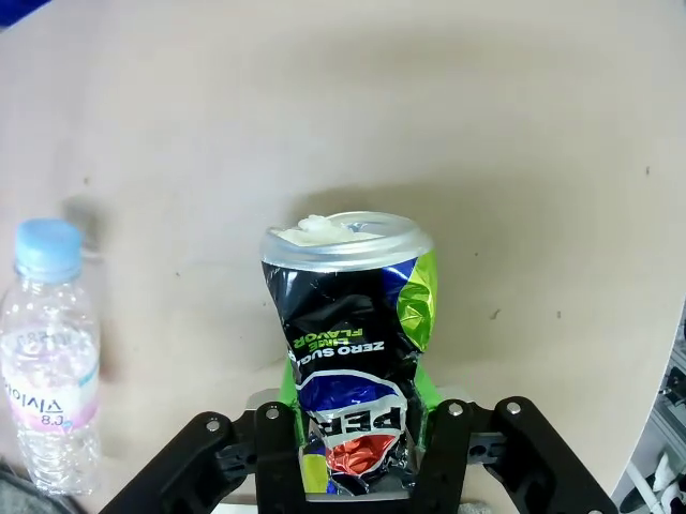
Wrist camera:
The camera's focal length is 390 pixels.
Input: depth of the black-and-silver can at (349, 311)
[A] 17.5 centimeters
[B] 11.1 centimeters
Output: B
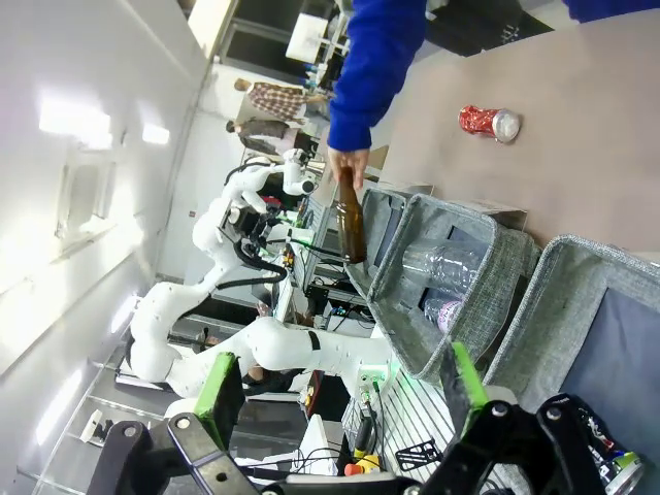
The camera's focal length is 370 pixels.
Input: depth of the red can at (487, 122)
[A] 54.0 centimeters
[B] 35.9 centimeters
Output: A
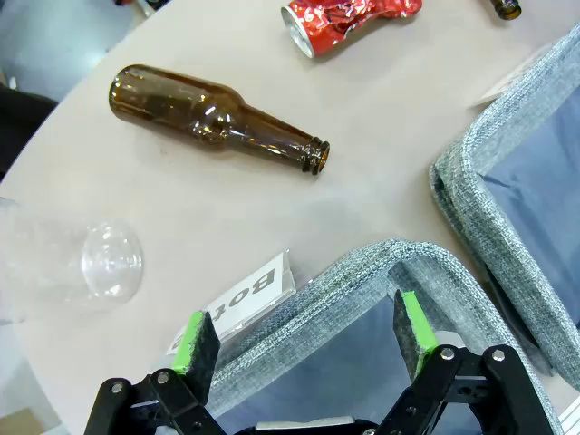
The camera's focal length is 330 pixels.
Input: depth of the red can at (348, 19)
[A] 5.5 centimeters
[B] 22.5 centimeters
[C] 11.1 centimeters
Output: B
